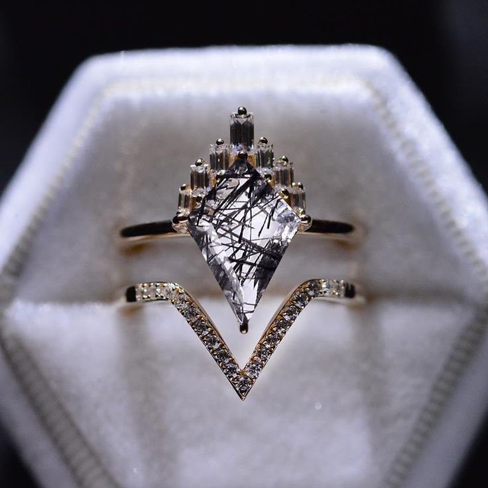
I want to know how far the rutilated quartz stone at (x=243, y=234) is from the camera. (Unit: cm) 7.4 cm
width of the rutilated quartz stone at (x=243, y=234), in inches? 0.3 in
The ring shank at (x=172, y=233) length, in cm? 1.9 cm
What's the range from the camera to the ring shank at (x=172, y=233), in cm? 7.9 cm
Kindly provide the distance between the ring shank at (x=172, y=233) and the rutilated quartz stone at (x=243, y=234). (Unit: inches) 0.3 in
